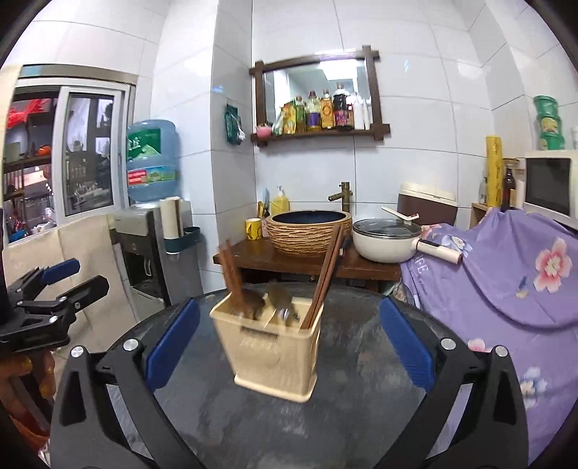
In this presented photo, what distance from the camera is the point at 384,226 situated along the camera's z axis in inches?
32.24

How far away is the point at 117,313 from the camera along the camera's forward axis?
87.8 cm

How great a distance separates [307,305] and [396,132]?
1088 mm

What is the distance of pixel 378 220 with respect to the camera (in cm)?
89.9

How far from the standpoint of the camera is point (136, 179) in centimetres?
81.1

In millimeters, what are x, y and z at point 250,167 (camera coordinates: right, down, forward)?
(-226, -389, 1268)

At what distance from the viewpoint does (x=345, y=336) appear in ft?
1.40

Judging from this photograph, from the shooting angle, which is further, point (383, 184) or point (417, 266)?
point (383, 184)

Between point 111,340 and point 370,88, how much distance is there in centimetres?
194.4

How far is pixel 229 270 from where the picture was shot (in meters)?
0.33

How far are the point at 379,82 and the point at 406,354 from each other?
4.312 feet

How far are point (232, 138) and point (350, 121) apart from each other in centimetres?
58.6

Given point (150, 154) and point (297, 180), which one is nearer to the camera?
point (150, 154)

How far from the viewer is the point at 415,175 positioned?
101.7 cm

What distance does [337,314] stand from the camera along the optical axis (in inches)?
20.35

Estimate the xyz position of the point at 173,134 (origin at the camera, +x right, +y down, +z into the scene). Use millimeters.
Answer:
(-566, -484, 911)

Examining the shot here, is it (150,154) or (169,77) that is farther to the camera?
(169,77)
